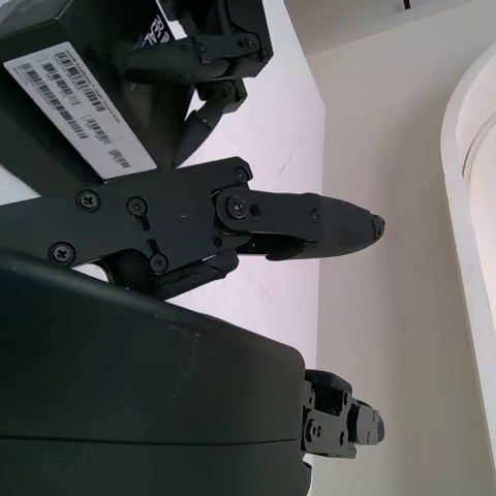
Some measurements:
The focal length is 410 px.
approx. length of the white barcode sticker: 0.08 meters
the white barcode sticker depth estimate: 0.21 meters
